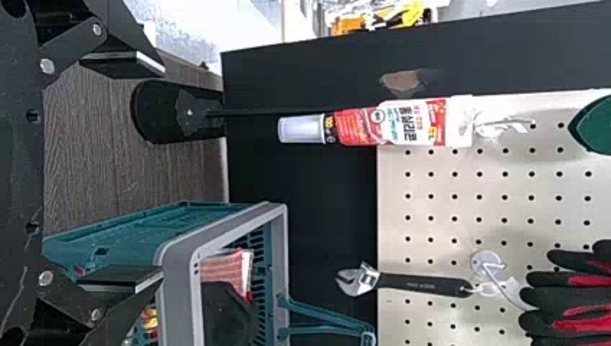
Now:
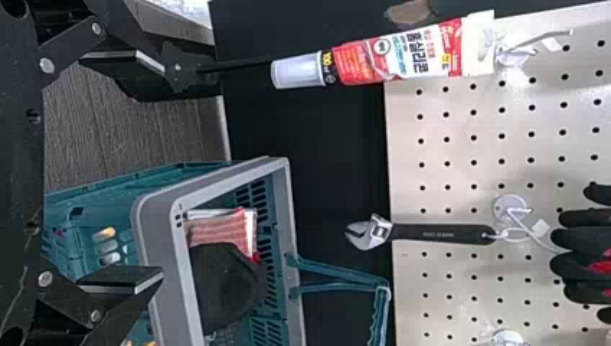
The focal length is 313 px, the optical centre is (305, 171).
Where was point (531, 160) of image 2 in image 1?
[504, 220]
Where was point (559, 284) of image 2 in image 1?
[528, 338]
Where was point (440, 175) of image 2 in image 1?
[424, 228]
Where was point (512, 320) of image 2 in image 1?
out of view
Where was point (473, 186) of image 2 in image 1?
[453, 240]
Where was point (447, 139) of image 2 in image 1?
[431, 196]
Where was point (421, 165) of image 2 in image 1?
[407, 217]
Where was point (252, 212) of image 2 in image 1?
[249, 253]
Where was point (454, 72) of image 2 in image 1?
[439, 143]
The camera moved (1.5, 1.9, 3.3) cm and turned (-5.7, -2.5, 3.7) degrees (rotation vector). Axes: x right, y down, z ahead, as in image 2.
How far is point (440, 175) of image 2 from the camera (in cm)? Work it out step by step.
Match in image 1: (424, 228)
Lens distortion: small
Corrected for the turn = (424, 228) rotated by (5.7, 2.5, -3.7) degrees = (441, 189)
Disparity in y = 189 - 175 = 14 px
Pixels from centre = 189 - 171 = 18 px
Depth = (focal length × move down - pixels from centre × move ahead) / disparity = (313 × 1.9 - 18 × 3.3) / 14 = (594.7 - 59.4) / 14 = 535.3 / 14 = 38.2 cm
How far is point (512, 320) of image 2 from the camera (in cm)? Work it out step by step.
Match in image 1: out of view, so can't triangulate
Estimated depth ≈ 38.6 cm
